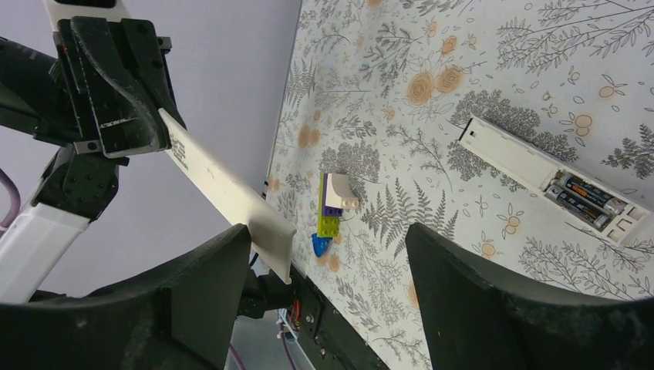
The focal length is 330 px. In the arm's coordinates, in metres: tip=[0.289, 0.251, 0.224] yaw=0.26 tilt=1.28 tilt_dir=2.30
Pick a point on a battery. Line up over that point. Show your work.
Battery: at (589, 213)
Spot straight below the gripper: (328, 229)
Error right in the image ≈ 0.031 m
Error up in the image ≈ 0.011 m
Image right, in the arm's axes = (cos(yaw), sin(yaw)) = (cos(0.26), sin(0.26)) = (0.966, 0.257)
Image up, in the arm's axes = (-sin(yaw), cos(yaw)) = (-0.257, 0.966)
Move = error right × image right + error up × image up = 0.031 × (0.966, 0.257) + 0.011 × (-0.257, 0.966) = (0.027, 0.019) m
Goal = tip + move = (0.289, 0.251) + (0.027, 0.019) = (0.316, 0.270) m
Distance to move = √(0.027² + 0.019²) = 0.033 m
Lined up before moving (within 0.02 m)? 0.033 ≥ 0.02, so no
